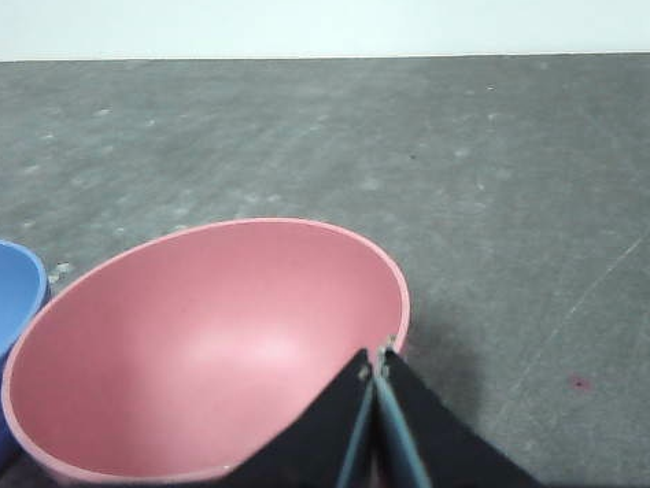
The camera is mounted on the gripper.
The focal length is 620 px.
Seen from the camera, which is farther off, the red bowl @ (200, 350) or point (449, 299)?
point (449, 299)
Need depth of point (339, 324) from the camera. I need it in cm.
27.3
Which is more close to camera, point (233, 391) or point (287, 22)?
point (233, 391)
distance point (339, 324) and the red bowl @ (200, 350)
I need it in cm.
6.7
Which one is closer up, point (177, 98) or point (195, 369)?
point (195, 369)
